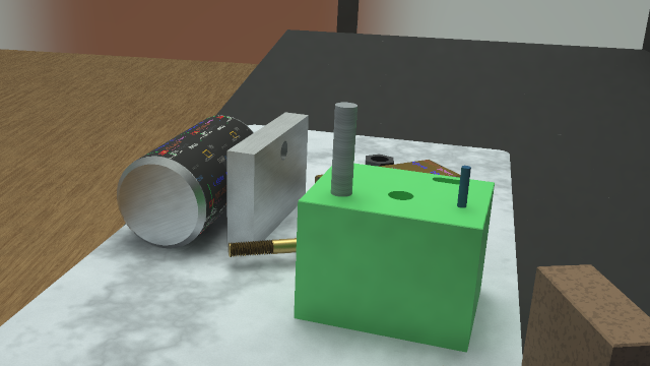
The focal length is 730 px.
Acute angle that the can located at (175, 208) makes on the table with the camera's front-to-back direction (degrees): 14°
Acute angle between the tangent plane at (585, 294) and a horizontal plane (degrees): 0°
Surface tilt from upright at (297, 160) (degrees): 0°
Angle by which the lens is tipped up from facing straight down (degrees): 70°
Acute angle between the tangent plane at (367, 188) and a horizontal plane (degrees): 0°
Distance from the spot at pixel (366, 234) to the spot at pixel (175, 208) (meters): 0.15 metres
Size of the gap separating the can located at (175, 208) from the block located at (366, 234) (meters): 0.08 metres
